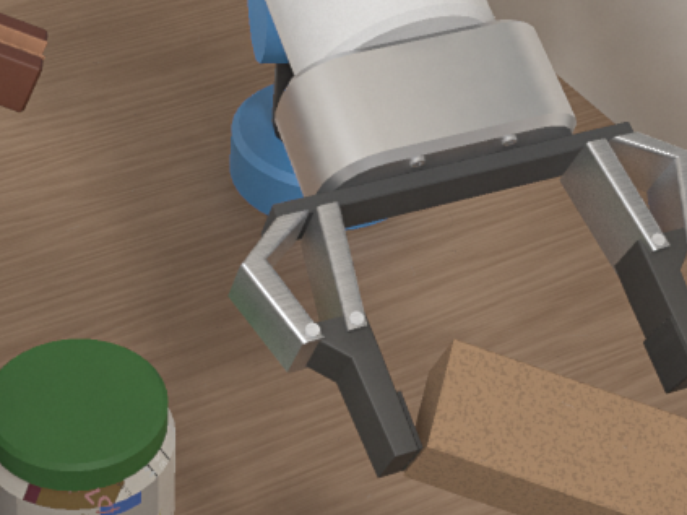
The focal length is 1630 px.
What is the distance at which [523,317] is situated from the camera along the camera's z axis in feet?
2.793

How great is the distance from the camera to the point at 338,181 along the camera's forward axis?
53.1 cm

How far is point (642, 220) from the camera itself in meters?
0.550

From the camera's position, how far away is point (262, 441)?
2.526ft

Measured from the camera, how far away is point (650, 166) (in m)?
0.573

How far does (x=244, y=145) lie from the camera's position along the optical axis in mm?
889

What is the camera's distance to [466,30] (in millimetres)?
554

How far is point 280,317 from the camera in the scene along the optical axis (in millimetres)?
509

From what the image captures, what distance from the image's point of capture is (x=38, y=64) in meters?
0.588
